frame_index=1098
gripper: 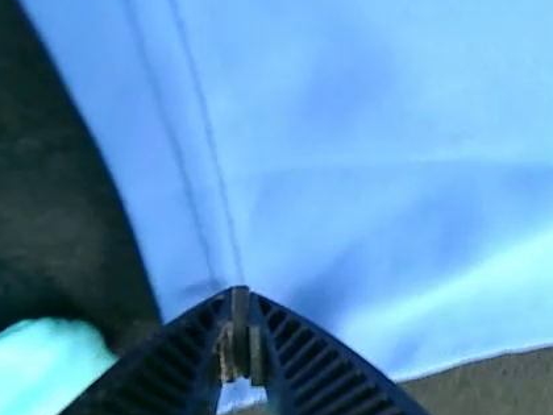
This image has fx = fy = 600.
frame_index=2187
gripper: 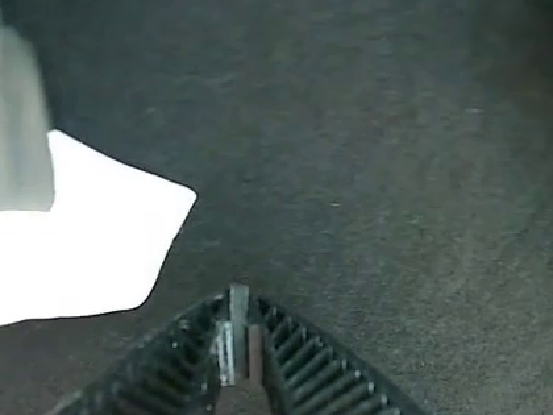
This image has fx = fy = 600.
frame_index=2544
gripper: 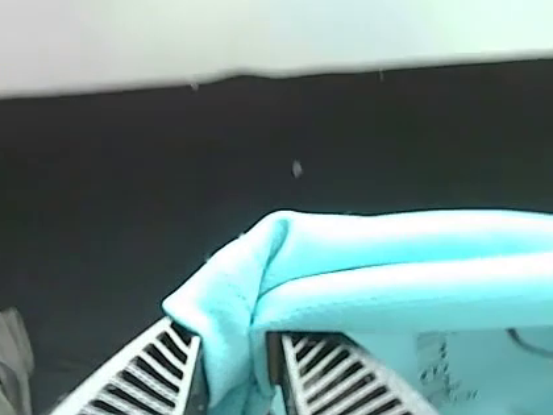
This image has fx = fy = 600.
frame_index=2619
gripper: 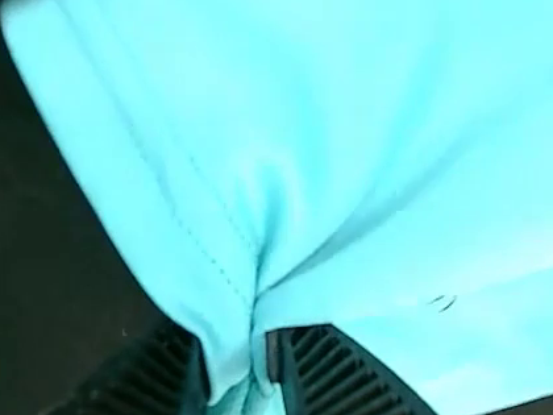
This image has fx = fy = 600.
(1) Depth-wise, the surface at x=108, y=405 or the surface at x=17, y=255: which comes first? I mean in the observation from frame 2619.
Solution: surface at x=108, y=405
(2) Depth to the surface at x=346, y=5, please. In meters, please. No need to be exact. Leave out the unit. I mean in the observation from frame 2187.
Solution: 0.16
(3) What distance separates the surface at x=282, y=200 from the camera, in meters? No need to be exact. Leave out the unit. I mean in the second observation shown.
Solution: 0.19
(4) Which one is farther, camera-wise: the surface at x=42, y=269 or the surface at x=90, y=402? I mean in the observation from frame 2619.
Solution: surface at x=42, y=269
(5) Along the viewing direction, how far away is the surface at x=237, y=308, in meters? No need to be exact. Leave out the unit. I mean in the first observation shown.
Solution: 0.13
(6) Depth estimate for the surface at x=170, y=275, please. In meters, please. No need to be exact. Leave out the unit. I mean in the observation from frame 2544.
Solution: 0.54
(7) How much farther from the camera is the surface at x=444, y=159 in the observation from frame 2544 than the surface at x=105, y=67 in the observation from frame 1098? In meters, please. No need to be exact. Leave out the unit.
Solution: 0.42
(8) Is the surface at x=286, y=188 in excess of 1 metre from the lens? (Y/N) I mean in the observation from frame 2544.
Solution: N
